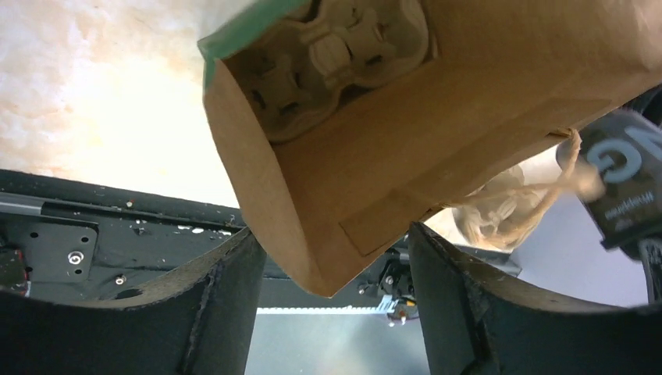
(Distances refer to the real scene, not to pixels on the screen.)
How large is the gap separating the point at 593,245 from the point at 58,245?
874 mm

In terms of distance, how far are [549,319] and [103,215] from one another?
1.354 ft

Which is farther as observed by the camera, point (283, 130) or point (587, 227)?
point (587, 227)

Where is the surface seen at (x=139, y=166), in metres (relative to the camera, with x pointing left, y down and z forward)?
(0.204, -0.022, 0.346)

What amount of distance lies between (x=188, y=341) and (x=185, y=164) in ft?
1.069

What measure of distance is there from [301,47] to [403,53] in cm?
10.3

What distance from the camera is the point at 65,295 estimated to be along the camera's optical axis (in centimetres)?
35.8

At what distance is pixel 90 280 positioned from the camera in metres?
0.366

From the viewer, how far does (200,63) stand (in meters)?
0.330

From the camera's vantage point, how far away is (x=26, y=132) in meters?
0.295

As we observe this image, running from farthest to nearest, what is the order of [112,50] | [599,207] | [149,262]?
[149,262]
[112,50]
[599,207]

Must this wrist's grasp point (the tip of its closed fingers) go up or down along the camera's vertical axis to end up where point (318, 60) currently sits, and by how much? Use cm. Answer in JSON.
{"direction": "up", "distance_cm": 14.7}

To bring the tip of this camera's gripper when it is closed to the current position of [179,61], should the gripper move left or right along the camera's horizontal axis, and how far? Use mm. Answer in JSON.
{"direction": "left", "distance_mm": 151}

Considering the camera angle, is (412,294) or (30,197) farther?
(412,294)

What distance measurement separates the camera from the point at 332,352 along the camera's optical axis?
24.01 inches

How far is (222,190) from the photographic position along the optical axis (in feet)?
1.301

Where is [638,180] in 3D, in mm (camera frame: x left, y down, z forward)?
(-218, -5, 241)

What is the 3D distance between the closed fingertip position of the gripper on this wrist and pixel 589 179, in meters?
0.233

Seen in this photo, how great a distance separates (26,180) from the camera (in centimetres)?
31.3

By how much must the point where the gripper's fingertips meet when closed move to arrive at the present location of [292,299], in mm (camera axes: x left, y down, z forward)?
(67, 150, 361)

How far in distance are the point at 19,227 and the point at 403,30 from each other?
0.420 meters

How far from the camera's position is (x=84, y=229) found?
341 mm

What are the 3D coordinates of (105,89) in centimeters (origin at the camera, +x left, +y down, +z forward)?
(21.1, -9.0, 30.6)

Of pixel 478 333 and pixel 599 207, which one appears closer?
pixel 478 333

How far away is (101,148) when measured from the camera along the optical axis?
0.325 m

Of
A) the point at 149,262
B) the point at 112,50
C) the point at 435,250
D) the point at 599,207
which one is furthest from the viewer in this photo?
the point at 149,262

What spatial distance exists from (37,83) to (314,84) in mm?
241
